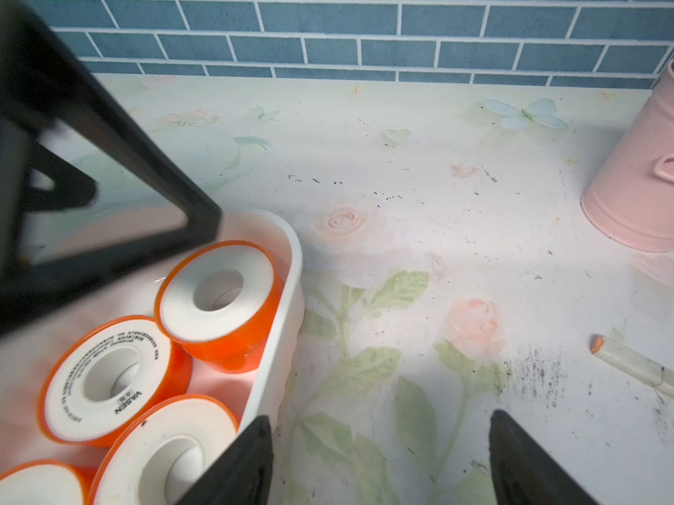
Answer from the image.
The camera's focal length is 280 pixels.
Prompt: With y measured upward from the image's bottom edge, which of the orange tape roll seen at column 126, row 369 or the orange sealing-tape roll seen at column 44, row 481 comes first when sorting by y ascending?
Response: the orange sealing-tape roll

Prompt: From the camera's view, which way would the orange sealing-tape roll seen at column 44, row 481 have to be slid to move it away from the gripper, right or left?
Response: left

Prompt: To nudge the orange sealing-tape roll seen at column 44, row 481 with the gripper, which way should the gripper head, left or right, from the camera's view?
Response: left

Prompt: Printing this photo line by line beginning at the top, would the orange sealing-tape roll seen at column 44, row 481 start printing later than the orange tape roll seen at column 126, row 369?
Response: yes

